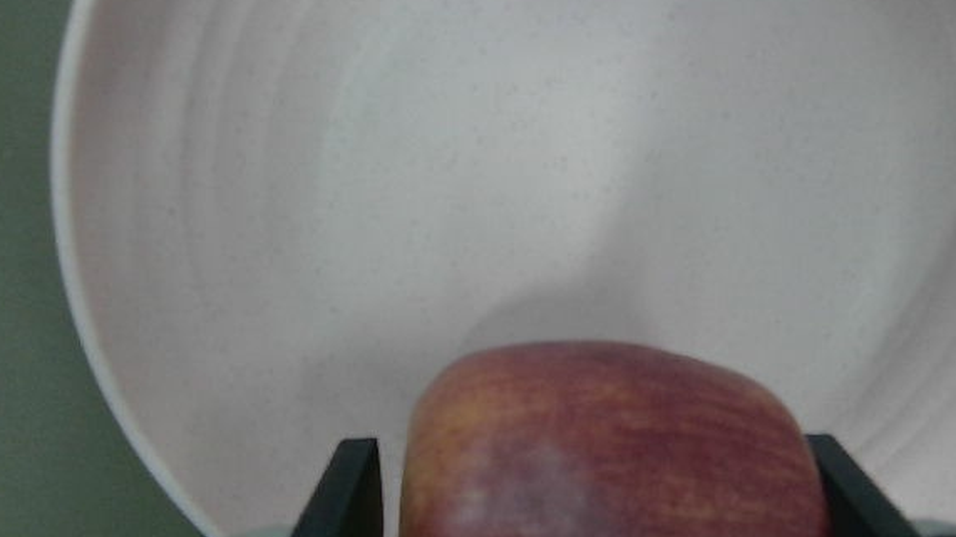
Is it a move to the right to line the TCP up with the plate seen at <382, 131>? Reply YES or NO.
NO

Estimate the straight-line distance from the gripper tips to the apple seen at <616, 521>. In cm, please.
4.9

